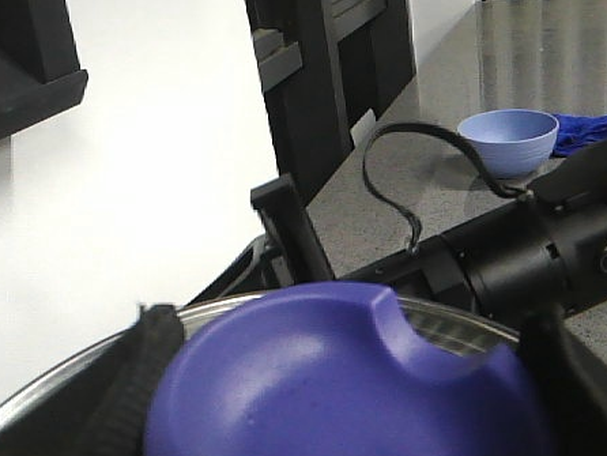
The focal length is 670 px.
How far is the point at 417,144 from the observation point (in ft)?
3.669

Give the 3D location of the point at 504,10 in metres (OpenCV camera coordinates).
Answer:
(0.658, -0.714, 2.117)

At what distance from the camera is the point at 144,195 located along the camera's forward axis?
24.64 inches

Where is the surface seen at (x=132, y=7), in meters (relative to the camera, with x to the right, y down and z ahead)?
(-0.149, -0.192, 0.585)

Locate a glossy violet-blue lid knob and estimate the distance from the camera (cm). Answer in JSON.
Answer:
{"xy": [349, 410], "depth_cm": 9.2}

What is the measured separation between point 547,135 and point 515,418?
0.870 meters

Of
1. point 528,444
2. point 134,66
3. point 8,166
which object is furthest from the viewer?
point 134,66

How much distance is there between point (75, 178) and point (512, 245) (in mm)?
378

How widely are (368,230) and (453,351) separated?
65.8 centimetres

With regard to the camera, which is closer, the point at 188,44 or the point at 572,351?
the point at 572,351

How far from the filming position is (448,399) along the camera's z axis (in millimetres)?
91

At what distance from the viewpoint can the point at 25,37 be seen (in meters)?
0.416

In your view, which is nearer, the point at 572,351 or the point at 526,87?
the point at 572,351

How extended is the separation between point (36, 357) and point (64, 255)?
0.076m

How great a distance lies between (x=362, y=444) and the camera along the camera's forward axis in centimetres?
8.9

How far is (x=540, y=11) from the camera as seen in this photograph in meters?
2.013

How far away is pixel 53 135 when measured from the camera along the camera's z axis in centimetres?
51.8

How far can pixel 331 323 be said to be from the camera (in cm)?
9.8
